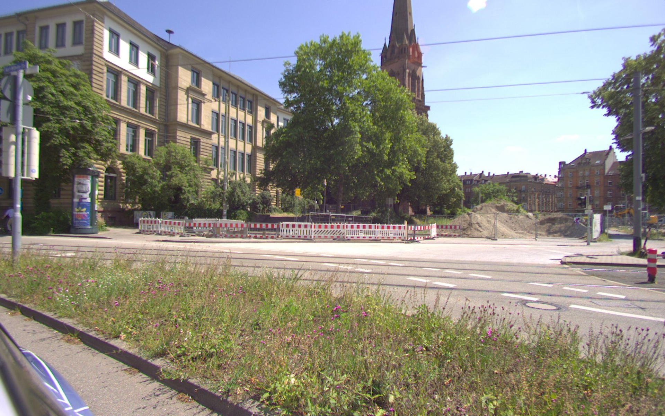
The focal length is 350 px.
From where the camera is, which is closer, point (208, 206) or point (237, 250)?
point (237, 250)

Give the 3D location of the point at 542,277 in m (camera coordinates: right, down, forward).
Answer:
(5.55, 1.78, 8.94)

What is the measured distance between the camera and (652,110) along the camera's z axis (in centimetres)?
3319

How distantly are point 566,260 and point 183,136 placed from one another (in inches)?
1513

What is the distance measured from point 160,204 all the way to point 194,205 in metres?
3.59

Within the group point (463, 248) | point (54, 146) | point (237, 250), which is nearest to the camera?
point (237, 250)

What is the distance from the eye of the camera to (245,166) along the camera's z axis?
5039 centimetres

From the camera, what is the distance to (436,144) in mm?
42679

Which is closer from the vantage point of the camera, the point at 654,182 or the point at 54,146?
the point at 54,146

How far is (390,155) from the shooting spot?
39.2 metres

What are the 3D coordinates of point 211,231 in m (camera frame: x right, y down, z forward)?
(-9.07, 1.88, 27.07)

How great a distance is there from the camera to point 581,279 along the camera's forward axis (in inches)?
346

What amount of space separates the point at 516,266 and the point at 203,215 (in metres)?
26.4

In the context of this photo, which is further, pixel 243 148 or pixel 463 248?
pixel 243 148

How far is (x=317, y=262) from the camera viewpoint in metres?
11.2

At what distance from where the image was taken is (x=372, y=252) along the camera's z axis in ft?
48.8

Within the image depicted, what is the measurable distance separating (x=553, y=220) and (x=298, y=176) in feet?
85.6

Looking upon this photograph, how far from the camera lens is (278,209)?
5433 centimetres

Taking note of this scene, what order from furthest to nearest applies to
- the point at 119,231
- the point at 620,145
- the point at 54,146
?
the point at 620,145 > the point at 119,231 > the point at 54,146

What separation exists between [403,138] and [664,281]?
97.7ft

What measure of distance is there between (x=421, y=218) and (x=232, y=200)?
156ft

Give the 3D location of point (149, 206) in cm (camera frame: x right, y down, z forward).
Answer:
(-1689, -5, 3276)

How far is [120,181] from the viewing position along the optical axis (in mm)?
33560
